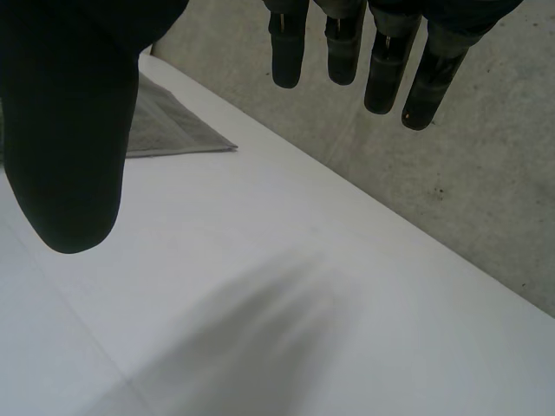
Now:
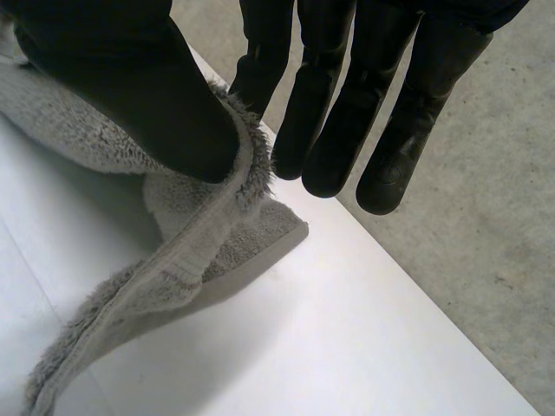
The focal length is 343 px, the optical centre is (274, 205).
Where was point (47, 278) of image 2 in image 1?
[119, 353]
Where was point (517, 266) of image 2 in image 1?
out of view
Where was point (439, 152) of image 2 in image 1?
[473, 129]
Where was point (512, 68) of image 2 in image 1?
[535, 24]
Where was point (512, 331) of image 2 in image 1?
out of view
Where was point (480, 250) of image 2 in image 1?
[545, 221]
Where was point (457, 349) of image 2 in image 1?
[546, 334]
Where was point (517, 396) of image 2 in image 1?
out of view
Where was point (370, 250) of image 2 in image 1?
[424, 246]
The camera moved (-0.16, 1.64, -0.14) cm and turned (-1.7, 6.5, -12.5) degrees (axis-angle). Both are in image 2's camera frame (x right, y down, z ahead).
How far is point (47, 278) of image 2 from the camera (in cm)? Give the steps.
Match in image 1: (119, 353)
Lens distortion: small
Without the rotation = (119, 353) rotated by (1.7, -6.5, 12.5) degrees = (42, 307)
Shift in y = 307 - 278 = 29 px
Pixels from centre = 307 - 205 = 102 px
Depth = (focal length × move down - pixels from centre × move ahead) / shift = (343 × 1.64 - 102 × (-0.14)) / 29 = (562.52 - (-14.28)) / 29 = 576.8 / 29 = 19.9 cm
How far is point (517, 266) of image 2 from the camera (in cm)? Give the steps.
Match in image 1: out of view, so can't triangulate
Depth by eye ≈ 53.8 cm
